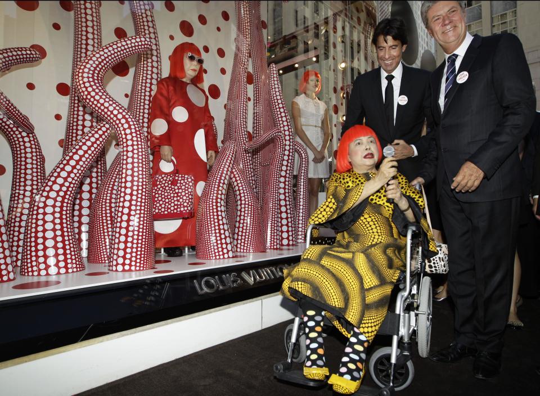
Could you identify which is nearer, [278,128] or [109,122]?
[109,122]

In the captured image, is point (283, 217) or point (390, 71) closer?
point (390, 71)

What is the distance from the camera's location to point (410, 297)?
1889 millimetres

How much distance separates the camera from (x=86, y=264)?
97.9 inches

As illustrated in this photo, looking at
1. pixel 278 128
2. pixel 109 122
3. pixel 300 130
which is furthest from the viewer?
pixel 300 130

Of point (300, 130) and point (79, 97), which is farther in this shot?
point (300, 130)

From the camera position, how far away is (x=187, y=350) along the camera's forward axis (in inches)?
82.0

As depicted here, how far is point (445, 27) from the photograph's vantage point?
1.98 m

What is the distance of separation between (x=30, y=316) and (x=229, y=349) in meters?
1.04

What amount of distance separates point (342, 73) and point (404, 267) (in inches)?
141

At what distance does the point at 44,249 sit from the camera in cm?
205

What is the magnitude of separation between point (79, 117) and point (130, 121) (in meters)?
0.51

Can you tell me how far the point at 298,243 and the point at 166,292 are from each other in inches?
69.8

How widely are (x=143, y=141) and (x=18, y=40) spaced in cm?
129

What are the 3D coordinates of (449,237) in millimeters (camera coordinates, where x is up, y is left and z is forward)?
(-221, -999, 2074)

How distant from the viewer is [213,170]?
2.82 metres

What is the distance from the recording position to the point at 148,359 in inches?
75.1

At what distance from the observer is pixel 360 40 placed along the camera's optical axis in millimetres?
5102

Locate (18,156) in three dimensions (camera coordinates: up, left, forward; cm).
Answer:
(25, 154, 229)

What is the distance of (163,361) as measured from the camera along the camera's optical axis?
1965 mm

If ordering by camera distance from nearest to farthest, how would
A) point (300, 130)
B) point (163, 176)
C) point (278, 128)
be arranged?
point (163, 176) < point (278, 128) < point (300, 130)

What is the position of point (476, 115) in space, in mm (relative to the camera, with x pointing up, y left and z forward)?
(424, -1057, 1907)

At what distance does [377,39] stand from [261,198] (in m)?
1.70
